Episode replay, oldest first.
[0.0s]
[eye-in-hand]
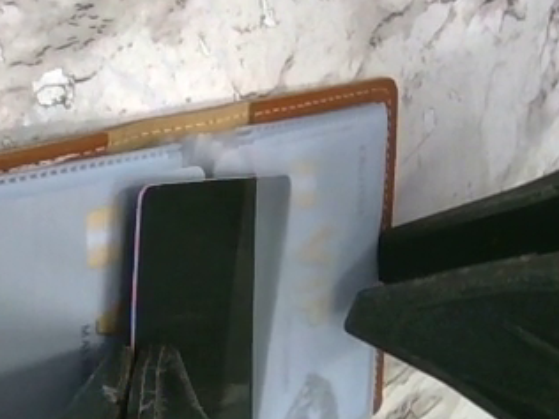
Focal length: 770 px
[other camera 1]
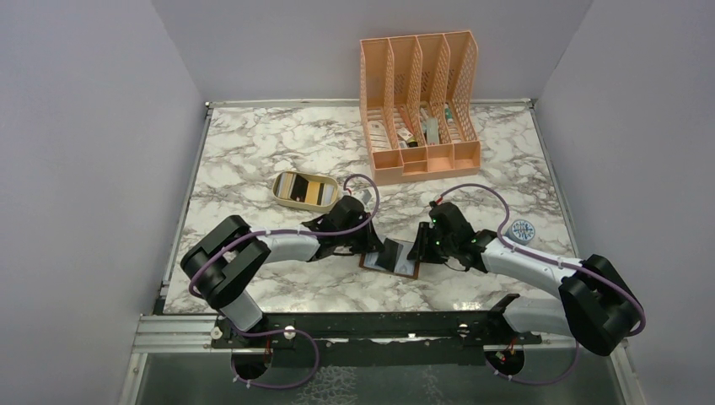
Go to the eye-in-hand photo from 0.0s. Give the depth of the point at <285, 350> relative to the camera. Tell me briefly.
0.194 m.

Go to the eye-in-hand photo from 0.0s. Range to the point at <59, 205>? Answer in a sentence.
That's 0.138 m.

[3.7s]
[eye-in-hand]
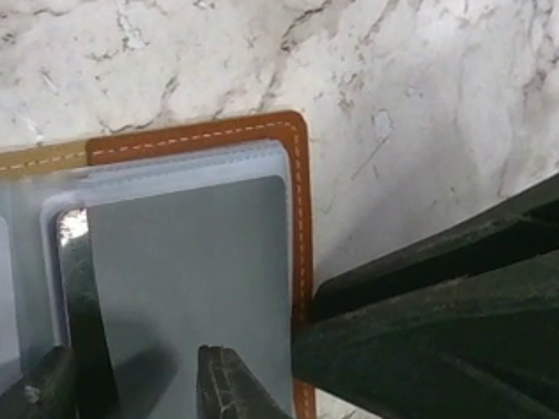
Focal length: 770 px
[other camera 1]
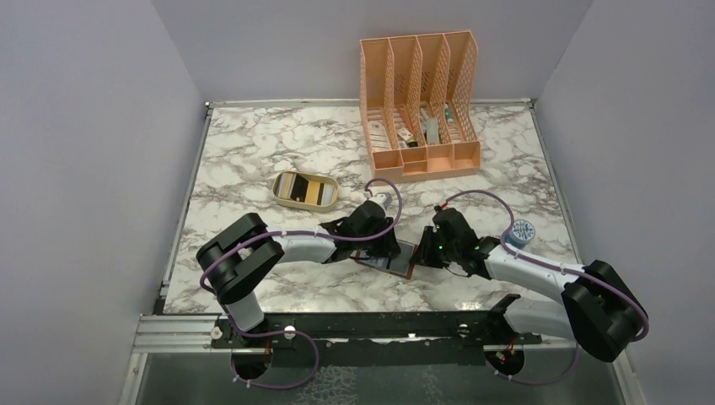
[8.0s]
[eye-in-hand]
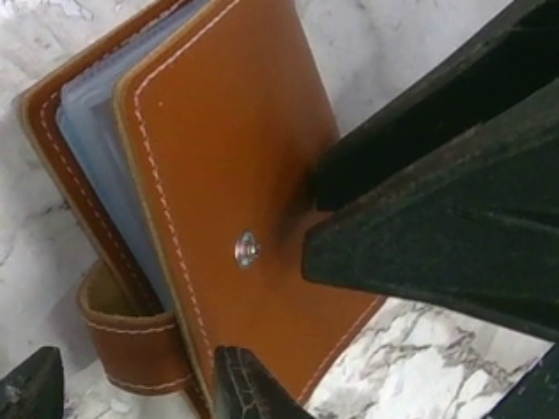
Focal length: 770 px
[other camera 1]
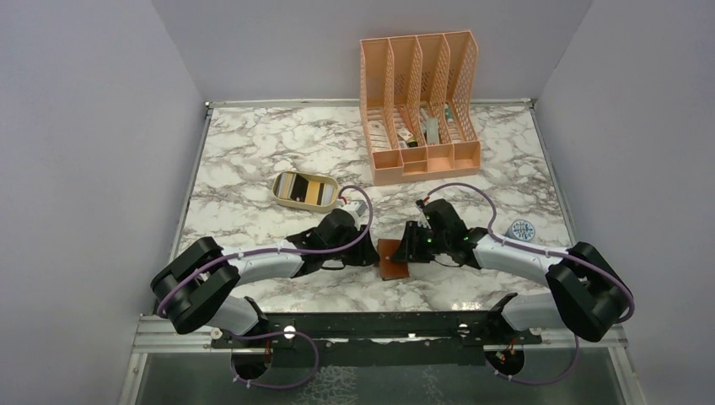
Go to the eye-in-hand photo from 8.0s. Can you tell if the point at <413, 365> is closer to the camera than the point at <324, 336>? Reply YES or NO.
NO

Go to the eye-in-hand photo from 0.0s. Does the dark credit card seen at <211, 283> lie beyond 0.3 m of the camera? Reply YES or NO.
NO

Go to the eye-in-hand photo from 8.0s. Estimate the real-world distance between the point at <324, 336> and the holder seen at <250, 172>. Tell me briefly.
0.059 m

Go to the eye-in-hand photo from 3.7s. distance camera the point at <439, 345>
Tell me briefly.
Close to 0.163 m.

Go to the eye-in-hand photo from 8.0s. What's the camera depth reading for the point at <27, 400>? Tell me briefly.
0.106 m from the camera.

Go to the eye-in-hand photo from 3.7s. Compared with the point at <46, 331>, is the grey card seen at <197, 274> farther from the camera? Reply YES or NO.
YES

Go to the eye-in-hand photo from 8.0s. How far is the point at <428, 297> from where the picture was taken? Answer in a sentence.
It's about 0.166 m away.

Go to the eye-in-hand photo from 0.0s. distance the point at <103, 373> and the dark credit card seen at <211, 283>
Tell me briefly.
About 0.051 m, straight-line.

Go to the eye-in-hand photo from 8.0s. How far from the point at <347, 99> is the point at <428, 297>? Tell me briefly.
0.077 m

